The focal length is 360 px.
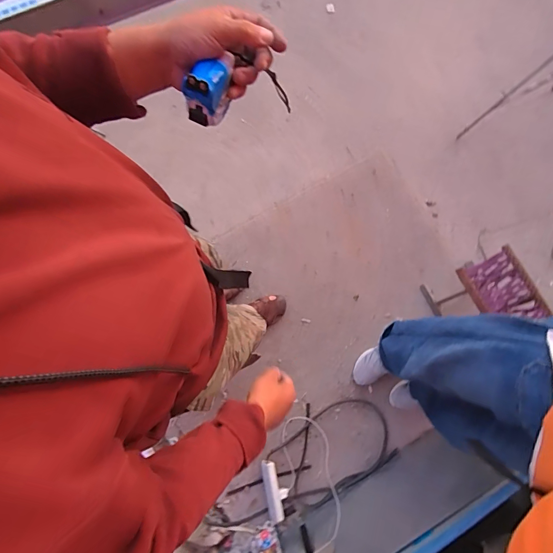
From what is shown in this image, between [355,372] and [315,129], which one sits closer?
[355,372]

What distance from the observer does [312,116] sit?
5.139 feet

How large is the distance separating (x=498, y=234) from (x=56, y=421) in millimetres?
1666

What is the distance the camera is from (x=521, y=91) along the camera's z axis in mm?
1374

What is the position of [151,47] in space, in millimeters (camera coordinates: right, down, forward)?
(-130, -237, 375)

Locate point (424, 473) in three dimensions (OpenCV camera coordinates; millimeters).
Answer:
(557, 740, 1362)

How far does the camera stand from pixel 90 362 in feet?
0.718

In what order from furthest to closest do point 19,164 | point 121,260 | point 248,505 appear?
1. point 248,505
2. point 121,260
3. point 19,164

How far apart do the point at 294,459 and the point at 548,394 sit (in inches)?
40.04

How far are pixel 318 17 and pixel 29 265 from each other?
1931 mm

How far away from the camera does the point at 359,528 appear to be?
3.941 feet

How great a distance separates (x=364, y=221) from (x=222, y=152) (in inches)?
25.90

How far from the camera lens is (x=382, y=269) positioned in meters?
1.444

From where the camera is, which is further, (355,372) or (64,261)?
(355,372)

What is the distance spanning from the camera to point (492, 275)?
123.1cm

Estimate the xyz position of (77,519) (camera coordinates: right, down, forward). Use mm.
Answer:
(-102, 125, 186)

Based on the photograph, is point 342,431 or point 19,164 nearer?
point 19,164

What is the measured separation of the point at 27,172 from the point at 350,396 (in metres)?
1.341

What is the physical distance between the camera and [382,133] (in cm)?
158.3

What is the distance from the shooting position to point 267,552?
1.203 meters

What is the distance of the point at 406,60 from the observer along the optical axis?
1734mm

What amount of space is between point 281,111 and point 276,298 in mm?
785

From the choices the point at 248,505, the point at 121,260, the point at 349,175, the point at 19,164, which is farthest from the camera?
the point at 349,175
